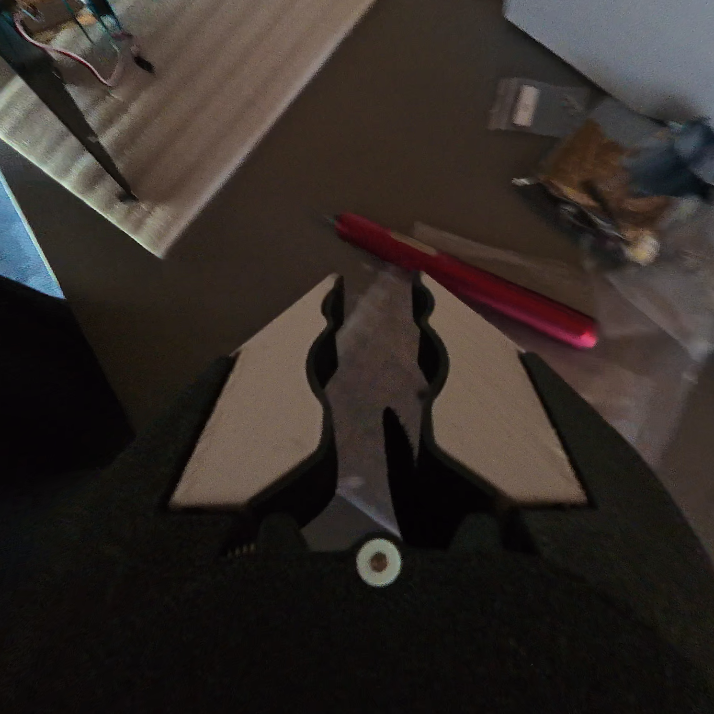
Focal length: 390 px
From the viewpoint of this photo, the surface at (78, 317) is 11.7 in away.
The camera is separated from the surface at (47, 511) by 8.9 in.
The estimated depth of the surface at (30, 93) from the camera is 14.3 in.
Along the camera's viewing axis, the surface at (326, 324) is 4.1 in out.
